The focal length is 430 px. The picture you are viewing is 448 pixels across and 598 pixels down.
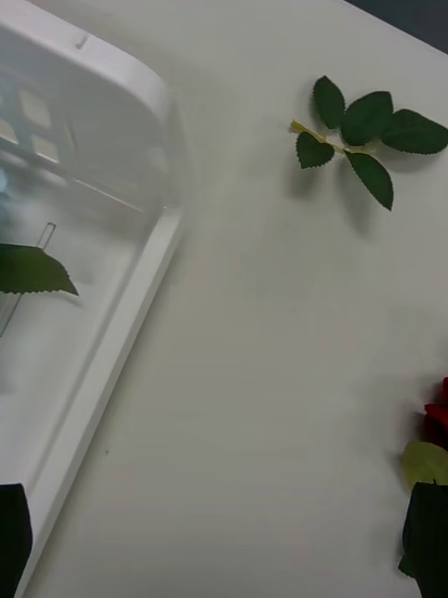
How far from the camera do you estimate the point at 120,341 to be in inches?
9.31

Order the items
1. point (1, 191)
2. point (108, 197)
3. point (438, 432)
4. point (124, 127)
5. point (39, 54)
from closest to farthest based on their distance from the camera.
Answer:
point (39, 54)
point (124, 127)
point (1, 191)
point (108, 197)
point (438, 432)

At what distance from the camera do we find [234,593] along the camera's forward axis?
28.0 cm

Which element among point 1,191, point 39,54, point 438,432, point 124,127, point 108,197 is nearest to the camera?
point 39,54

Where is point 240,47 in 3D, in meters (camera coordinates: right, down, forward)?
(0.013, -0.189, 0.310)

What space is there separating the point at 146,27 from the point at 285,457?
0.318 metres

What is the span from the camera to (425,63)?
1.135 feet

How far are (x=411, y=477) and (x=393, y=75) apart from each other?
0.309 m

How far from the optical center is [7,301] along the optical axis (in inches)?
9.90

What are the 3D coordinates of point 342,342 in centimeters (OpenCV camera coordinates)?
(8.6, 3.2, 31.0)

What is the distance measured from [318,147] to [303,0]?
13.5 centimetres

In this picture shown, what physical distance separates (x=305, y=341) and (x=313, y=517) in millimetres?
120

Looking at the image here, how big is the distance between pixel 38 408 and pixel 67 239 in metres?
0.103

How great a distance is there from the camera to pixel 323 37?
32.6cm

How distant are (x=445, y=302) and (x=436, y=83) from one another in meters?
0.183

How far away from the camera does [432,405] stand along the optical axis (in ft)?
0.967

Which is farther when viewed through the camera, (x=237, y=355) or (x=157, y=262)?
(x=237, y=355)

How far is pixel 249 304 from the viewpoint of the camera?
297 millimetres

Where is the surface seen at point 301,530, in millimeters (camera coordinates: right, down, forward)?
(53, 158, 293)

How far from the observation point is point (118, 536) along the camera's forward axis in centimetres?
26.6

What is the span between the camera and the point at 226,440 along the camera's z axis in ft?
0.938

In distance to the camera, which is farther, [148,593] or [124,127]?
[148,593]

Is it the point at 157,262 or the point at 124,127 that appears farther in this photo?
the point at 157,262
